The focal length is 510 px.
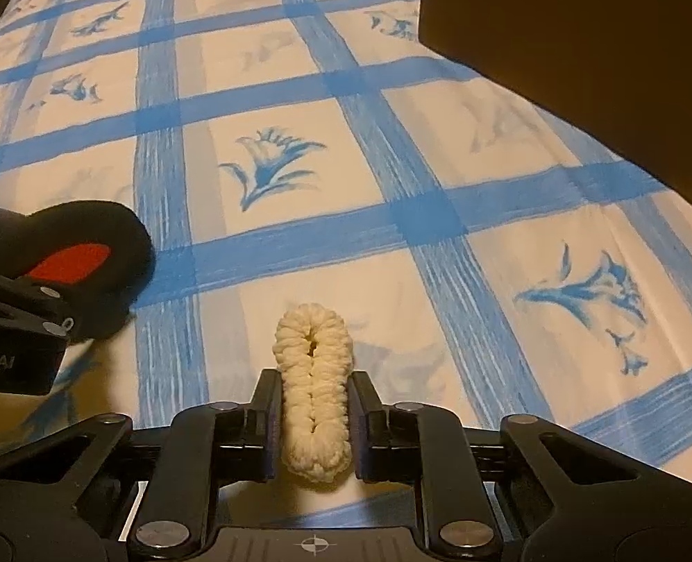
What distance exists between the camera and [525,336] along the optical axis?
18.5 centimetres

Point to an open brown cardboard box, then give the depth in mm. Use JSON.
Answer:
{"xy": [627, 57], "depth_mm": 213}

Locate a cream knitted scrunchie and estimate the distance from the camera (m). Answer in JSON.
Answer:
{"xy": [313, 376], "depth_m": 0.140}

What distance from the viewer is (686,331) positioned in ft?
0.601

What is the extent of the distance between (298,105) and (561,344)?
7.23 inches

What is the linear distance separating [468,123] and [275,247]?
5.07 inches

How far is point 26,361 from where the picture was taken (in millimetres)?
109

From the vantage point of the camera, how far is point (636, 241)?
0.213 meters

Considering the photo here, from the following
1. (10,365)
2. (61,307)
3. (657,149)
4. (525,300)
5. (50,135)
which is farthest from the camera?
(50,135)

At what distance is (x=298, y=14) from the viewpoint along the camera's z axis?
13.62 inches

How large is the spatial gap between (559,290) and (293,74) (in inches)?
7.78

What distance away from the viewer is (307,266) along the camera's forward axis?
0.205m

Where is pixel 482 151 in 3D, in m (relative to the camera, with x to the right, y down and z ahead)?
(0.069, -0.064, 0.249)

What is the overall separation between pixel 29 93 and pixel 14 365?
0.915 ft

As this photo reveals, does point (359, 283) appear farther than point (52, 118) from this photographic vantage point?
No

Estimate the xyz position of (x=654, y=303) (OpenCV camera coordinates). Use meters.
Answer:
(0.131, 0.011, 0.192)

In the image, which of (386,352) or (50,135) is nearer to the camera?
(386,352)

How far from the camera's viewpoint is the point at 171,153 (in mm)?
249

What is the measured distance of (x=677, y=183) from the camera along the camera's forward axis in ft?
0.757
